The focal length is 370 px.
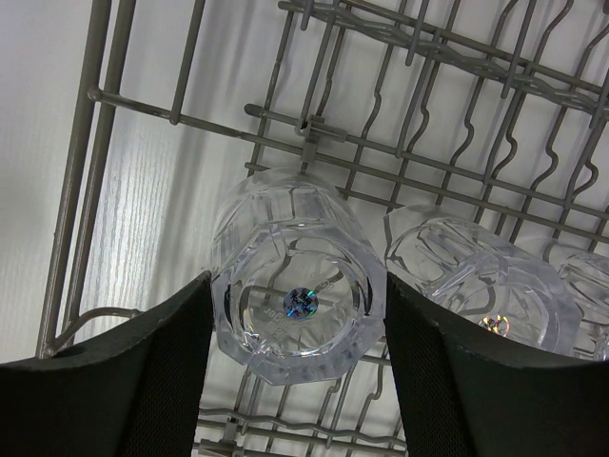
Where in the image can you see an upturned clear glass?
(295, 286)

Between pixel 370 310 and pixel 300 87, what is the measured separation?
5.30 inches

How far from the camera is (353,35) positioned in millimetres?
206

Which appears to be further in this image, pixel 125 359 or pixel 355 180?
pixel 355 180

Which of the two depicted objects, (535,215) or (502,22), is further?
(535,215)

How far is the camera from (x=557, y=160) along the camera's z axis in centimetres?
22.9

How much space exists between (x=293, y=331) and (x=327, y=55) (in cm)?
15.2

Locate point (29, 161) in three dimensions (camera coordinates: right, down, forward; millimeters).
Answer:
(-152, -38, 205)

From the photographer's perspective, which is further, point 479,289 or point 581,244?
point 581,244

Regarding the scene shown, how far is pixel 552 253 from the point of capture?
0.761ft

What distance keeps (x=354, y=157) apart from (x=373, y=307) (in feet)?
0.362

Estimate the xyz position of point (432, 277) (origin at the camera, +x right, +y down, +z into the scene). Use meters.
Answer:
(0.053, 0.020, 0.153)

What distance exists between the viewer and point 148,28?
197 mm

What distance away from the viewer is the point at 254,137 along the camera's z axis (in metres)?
0.210

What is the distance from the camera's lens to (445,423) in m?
0.080

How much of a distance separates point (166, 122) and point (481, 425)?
0.203 metres

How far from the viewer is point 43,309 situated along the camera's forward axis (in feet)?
0.725

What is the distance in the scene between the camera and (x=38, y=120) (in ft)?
0.661
